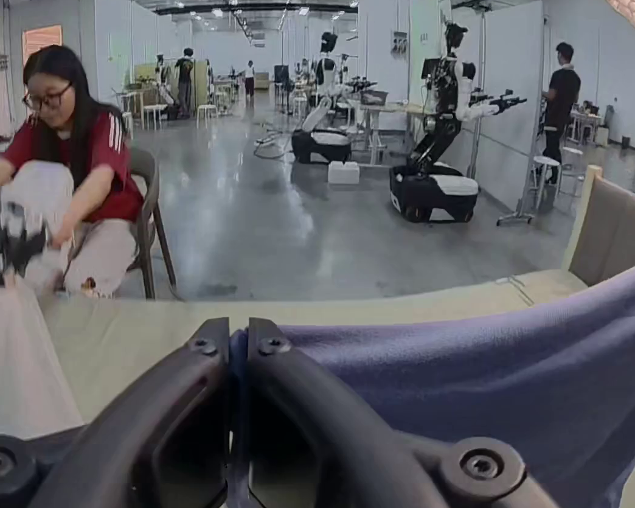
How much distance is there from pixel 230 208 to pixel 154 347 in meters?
2.15

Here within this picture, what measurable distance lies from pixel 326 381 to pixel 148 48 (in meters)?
7.29

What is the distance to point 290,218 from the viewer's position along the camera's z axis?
2.69m

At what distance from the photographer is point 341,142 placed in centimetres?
380.9

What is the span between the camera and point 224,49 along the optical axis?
5.97 m

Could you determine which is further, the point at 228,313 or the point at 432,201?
the point at 432,201

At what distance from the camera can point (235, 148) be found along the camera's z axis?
4.49 meters

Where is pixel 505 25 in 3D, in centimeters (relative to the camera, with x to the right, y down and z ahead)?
(180.7, -183.3, 234.7)

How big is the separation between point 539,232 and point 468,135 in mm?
1386

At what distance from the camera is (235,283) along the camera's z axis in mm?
1894

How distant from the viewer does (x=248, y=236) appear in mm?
2409

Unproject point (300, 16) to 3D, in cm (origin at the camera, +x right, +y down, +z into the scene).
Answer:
(-15.1, -471.5, 579.6)

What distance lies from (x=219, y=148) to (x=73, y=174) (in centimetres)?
376.2

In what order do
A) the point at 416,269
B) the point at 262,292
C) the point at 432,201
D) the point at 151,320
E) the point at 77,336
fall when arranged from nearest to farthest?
the point at 77,336
the point at 151,320
the point at 262,292
the point at 416,269
the point at 432,201

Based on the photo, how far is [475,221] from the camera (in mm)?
2734

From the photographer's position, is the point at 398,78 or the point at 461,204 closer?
the point at 461,204

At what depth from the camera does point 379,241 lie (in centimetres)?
241.1

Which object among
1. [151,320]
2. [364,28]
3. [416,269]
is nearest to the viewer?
[151,320]

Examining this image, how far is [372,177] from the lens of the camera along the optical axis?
3.62 m

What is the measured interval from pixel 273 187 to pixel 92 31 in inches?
190.33

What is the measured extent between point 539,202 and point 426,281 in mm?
2045

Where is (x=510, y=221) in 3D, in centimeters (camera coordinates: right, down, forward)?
(164.3, -18.3, 268.5)
